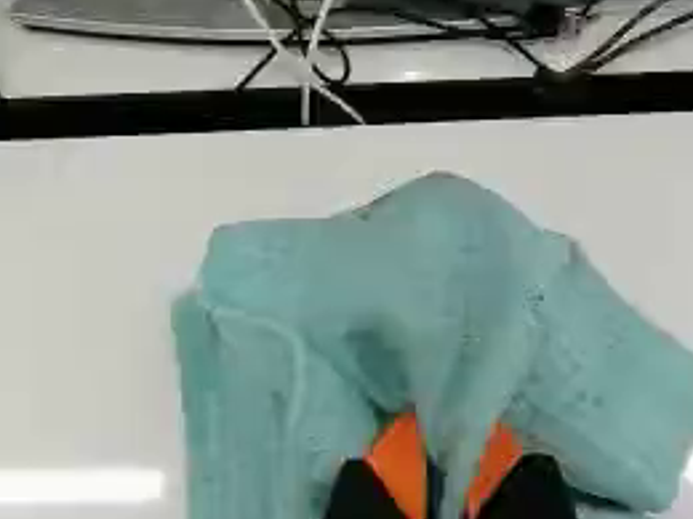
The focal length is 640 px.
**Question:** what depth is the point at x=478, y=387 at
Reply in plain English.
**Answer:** The camera is 15.2 cm from the point at x=478, y=387.

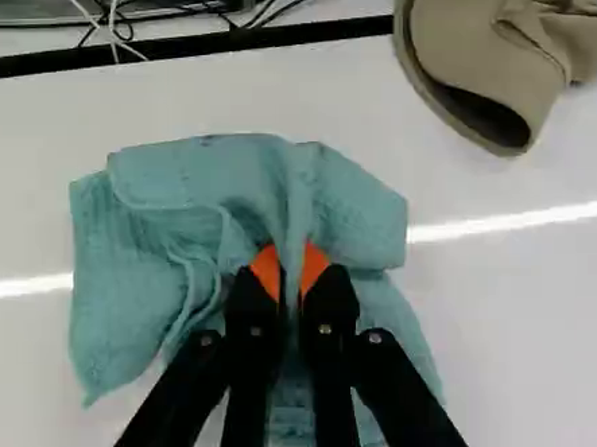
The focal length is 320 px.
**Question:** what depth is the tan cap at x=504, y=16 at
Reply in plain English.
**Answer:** The camera is 30.0 cm from the tan cap at x=504, y=16.

